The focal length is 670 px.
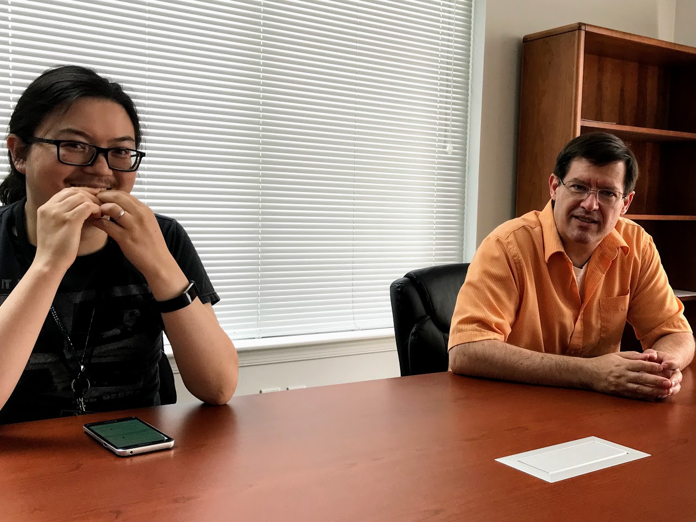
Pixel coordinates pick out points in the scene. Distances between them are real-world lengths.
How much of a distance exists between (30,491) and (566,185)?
1694 millimetres

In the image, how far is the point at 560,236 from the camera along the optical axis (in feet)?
6.78

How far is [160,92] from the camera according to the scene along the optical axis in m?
2.55

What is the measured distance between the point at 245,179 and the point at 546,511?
209cm

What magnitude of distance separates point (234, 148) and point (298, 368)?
3.19 ft

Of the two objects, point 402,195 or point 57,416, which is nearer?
point 57,416

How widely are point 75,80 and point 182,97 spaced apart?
48.4 inches

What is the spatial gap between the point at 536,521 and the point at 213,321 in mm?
808

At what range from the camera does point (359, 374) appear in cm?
309

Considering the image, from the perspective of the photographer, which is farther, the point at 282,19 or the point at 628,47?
the point at 628,47

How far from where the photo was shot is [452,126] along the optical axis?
3339 millimetres

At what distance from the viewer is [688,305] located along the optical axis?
3684mm

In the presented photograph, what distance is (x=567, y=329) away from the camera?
2009mm

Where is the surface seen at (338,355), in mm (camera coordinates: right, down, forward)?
(-42, 426, 3021)

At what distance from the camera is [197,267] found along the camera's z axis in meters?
1.60

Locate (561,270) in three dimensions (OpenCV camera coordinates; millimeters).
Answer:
(637, 29, 2011)

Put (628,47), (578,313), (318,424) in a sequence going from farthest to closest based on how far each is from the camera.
(628,47) → (578,313) → (318,424)

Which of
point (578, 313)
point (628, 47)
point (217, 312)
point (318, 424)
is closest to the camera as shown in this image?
point (318, 424)

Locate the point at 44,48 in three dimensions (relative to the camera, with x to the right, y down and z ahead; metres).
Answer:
(-1.06, -0.75, 2.35)

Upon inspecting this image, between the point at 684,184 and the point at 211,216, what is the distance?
104 inches

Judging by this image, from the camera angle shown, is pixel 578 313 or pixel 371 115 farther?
pixel 371 115

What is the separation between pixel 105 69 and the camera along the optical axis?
2.45 m

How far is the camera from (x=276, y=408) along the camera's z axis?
53.7 inches
